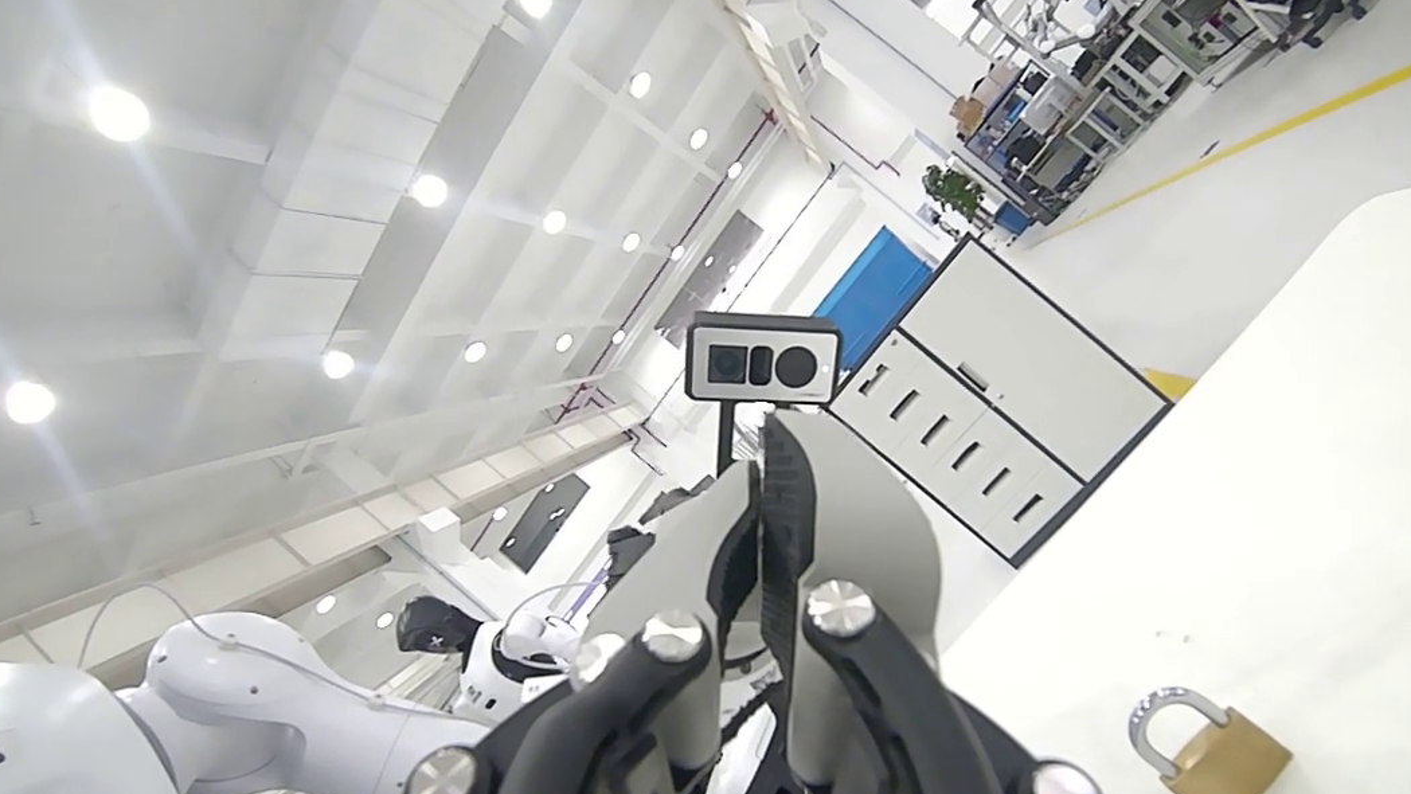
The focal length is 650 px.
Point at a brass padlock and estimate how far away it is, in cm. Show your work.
Position in the image: (1223, 770)
Opposite edges: (1169, 791), (1233, 708)
Size in pixels = sqrt((1233 - 1169)^2 + (791 - 708)^2) = 105 px
True size: about 4.4 cm
Distance = focal length * true size / size in pixels = 650 * 4.4 / 105 = 27.2 cm
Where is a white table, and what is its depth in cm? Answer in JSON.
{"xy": [1336, 430], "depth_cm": 35.1}
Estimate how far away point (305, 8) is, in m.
3.23
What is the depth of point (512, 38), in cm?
444.9
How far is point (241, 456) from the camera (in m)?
4.76
